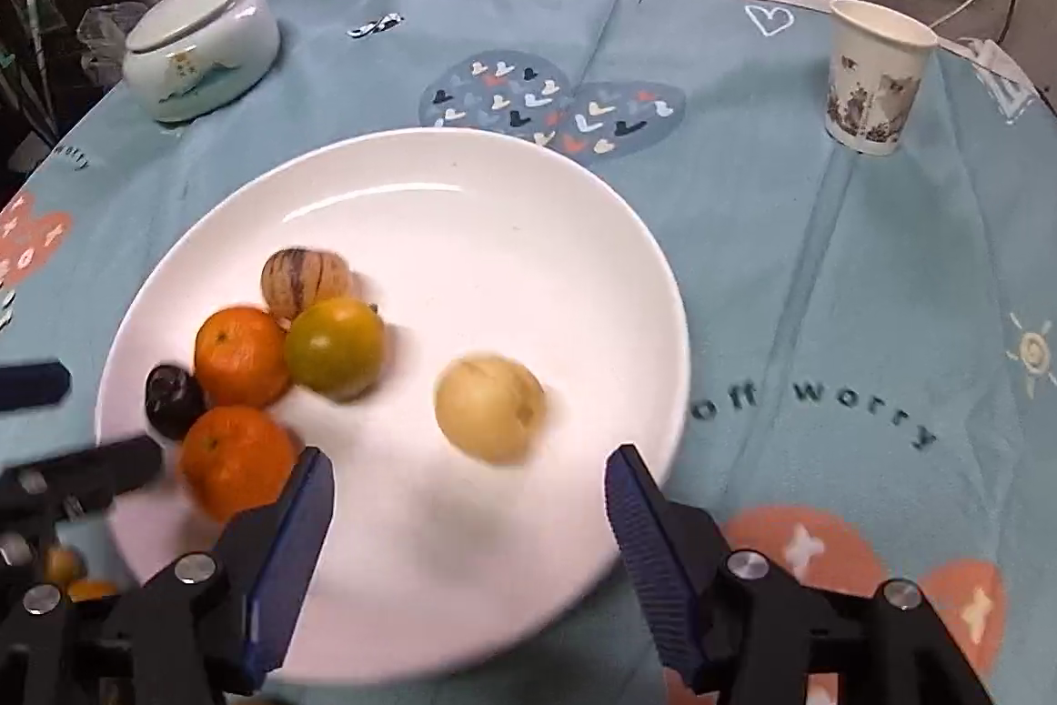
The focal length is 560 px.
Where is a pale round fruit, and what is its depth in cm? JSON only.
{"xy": [488, 397], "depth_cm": 18.8}
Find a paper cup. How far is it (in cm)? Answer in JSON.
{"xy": [881, 47], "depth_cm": 21.9}
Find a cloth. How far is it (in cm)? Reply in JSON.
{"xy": [927, 388], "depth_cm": 18.7}
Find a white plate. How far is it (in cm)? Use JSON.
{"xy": [482, 241], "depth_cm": 26.2}
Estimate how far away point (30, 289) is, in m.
0.310
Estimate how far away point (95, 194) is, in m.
0.358
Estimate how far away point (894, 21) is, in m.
0.226
